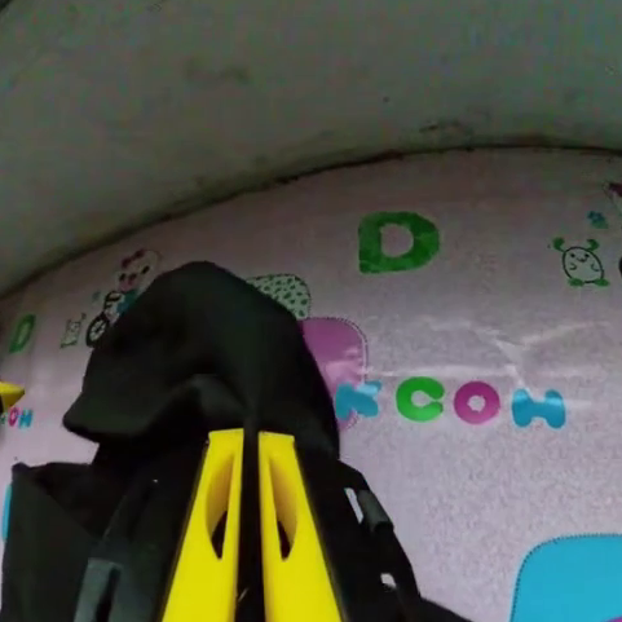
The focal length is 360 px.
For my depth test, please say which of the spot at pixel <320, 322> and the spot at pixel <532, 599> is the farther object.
spot at pixel <320, 322>
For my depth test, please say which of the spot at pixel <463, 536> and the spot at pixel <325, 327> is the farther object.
spot at pixel <325, 327>
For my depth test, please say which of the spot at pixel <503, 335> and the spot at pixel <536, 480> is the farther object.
spot at pixel <503, 335>
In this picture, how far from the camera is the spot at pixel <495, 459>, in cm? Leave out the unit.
28.5
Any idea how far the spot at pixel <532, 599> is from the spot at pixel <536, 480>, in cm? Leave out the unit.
10.2
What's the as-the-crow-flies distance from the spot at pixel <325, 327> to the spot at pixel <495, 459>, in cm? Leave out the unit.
22.1
